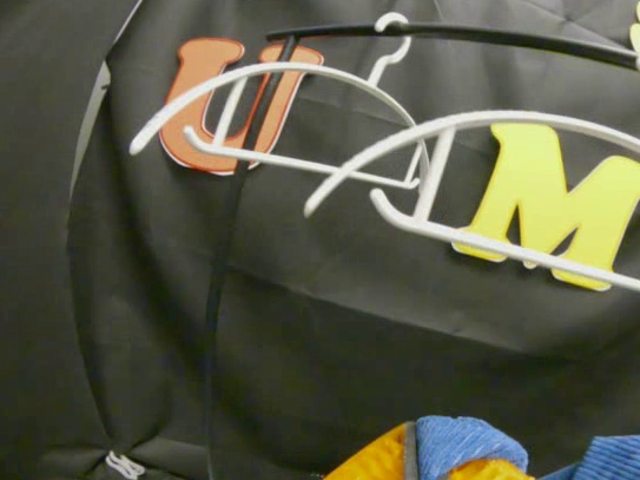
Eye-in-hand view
[request] Along the viewing direction, how far away is the point at x=490, y=401?
(A) 136.8 inches
(B) 24.6 inches
(C) 77.2 inches
(D) 43.6 inches
[reply] B
[request] Estimate the camera's range to the point at x=541, y=191.
(A) 9.9 inches
(B) 20.9 inches
(C) 44.1 inches
[reply] B
[request] At what distance from the camera does the point at x=446, y=382 appear?
(A) 14.5 inches
(B) 8.4 inches
(C) 25.0 inches
(D) 43.2 inches
[reply] C
[request] 10 inches — is the point at x=496, y=372 closer than that to the camera?
(A) No
(B) Yes
[reply] A
[request] Find the distance between the point at x=284, y=340 and the camera.
(A) 15.0 inches
(B) 27.5 inches
(C) 50.5 inches
[reply] B
[request] Looking at this photo, what's the depth of the point at x=255, y=293?
(A) 53.6 inches
(B) 27.2 inches
[reply] B
[request] Looking at this photo, what's the depth of the point at x=166, y=281?
(A) 29.5 inches
(B) 43.6 inches
(C) 19.9 inches
[reply] A
[request] The point at x=284, y=340 to the point at x=166, y=281, how far?
(A) 11.3 inches
(B) 23.7 inches
[reply] A
